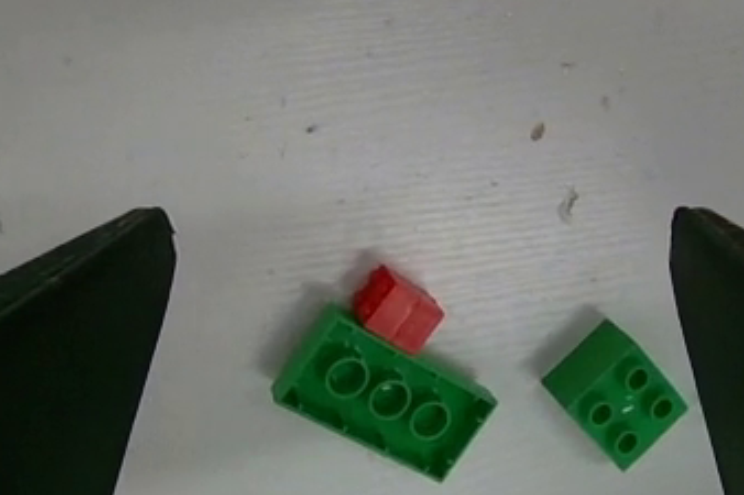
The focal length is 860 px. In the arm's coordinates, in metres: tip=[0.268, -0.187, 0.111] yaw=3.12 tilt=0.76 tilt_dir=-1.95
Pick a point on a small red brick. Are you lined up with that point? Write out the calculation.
Small red brick: pixel (397, 304)
Where the gripper would land, going straight down: (312, 127)
Error right in the image: about 0.021 m
Error up in the image: about -0.052 m
Image right, in the arm's axes = (cos(yaw), sin(yaw)) = (cos(3.12), sin(3.12)) = (-1.000, 0.022)
Image up, in the arm's axes = (-sin(yaw), cos(yaw)) = (-0.022, -1.000)
Move = error right * image right + error up * image up = 0.021 * (-1.000, 0.022) + (-0.052) * (-0.022, -1.000) = (-0.020, 0.052) m
Target = tip + move = (0.268, -0.187) + (-0.020, 0.052) = (0.248, -0.135) m
Distance to move = sqrt((-0.020)^2 + 0.052^2) = 0.056 m
Lined up (within 0.02 m)? 0.056 >= 0.02, so no
